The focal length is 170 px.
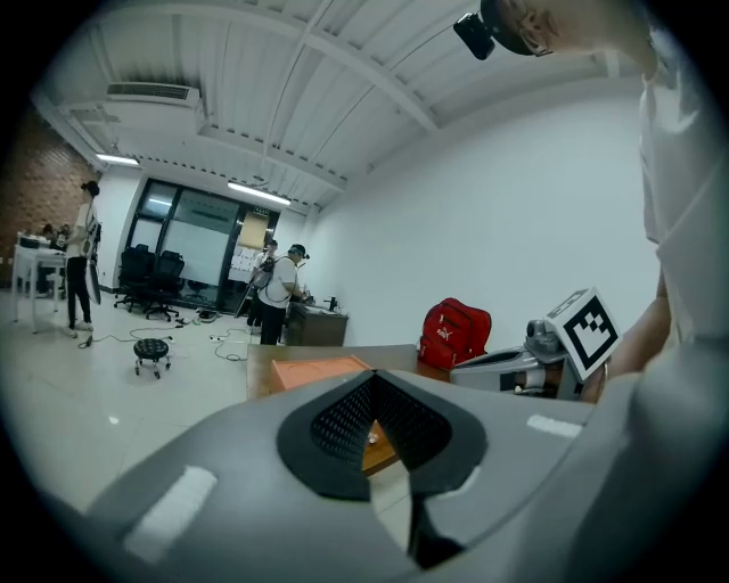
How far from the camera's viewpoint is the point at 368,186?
2.08 m

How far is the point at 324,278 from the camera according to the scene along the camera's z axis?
2.55 m

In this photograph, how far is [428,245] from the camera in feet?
3.97

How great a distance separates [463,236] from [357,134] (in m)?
1.86

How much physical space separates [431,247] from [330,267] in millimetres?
1589

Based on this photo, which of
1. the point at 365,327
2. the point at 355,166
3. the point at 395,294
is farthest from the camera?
the point at 355,166

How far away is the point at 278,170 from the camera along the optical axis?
2.47 meters

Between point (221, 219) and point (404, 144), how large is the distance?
153.66 inches

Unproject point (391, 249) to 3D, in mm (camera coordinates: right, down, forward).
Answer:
(211, -371, 1524)

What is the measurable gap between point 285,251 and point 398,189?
297.9 cm

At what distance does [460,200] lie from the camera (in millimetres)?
1040

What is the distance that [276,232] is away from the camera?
3.51 meters

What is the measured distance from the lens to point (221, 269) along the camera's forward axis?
3069 mm

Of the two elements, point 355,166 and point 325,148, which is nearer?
point 325,148

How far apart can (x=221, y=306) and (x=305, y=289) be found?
2079 millimetres

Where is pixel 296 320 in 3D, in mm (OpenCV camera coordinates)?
(-807, 339, 1854)

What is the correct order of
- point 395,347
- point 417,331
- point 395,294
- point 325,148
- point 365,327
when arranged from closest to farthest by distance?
point 395,347, point 417,331, point 395,294, point 365,327, point 325,148

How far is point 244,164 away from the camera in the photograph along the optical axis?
225.4cm

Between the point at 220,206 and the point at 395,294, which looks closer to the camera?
the point at 395,294

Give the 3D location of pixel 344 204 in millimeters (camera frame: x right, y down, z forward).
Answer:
(-370, -1374, 2547)

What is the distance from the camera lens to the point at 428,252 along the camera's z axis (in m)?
1.20

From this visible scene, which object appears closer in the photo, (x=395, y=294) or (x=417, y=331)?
(x=417, y=331)

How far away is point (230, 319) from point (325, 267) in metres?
2.19
